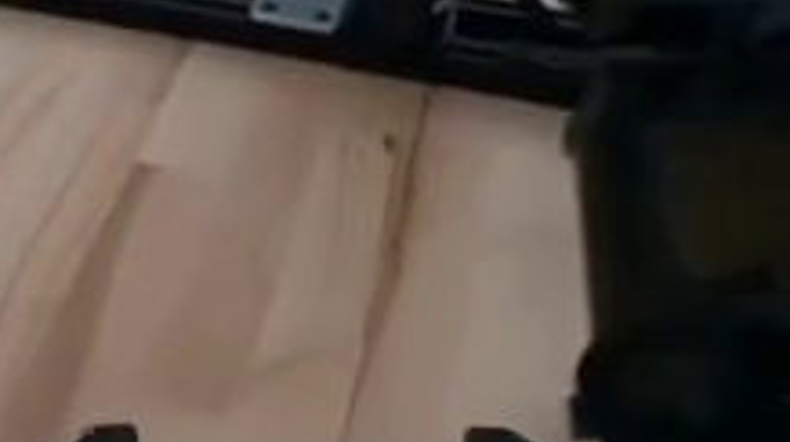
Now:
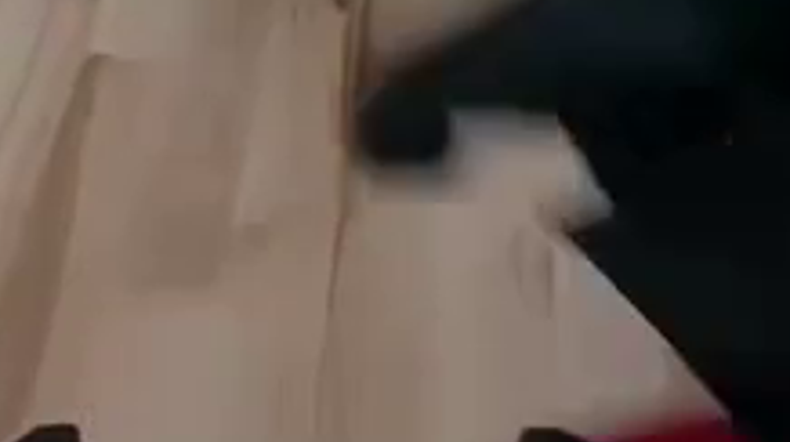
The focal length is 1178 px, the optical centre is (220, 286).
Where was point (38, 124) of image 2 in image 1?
[78, 226]
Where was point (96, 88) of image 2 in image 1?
[140, 198]
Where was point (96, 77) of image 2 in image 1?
[141, 187]
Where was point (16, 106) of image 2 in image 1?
[60, 204]
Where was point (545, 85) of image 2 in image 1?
moved
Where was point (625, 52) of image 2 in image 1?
moved
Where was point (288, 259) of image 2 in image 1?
[305, 398]
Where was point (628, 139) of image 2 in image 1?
moved
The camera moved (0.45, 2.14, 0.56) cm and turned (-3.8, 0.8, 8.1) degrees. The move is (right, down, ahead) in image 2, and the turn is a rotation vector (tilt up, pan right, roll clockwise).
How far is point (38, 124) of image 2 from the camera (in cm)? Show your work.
Same point in image 1: (78, 226)
Lens distortion: small
With the camera's turn undone = (78, 226) rotated by (3.8, -0.8, -8.1) degrees = (48, 169)
Parallax in y = 169 − 124 = 45 px
Pixels from centre = 169 − 286 = -117 px
Depth = (focal length × move down − pixels from centre × move ahead) ÷ parallax = (1178 × 2.14 − (-117) × 0.56) ÷ 45 = (2520.92 − (-65.52)) ÷ 45 = 2586.44 ÷ 45 = 57.5 cm
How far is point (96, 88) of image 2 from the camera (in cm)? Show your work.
Same point in image 1: (140, 198)
Lens distortion: small
With the camera's turn undone = (140, 198) rotated by (3.8, -0.8, -8.1) degrees = (106, 133)
Parallax in y = 133 − 88 = 45 px
Pixels from centre = 133 − 286 = -153 px
Depth = (focal length × move down − pixels from centre × move ahead) ÷ parallax = (1178 × 2.14 − (-153) × 0.56) ÷ 45 = (2520.92 − (-85.68)) ÷ 45 = 2606.6 ÷ 45 = 57.9 cm
